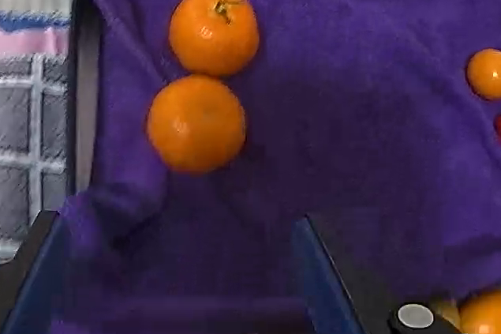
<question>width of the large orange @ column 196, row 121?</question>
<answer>3.9 cm</answer>
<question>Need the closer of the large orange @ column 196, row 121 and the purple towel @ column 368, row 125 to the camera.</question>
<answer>the large orange</answer>
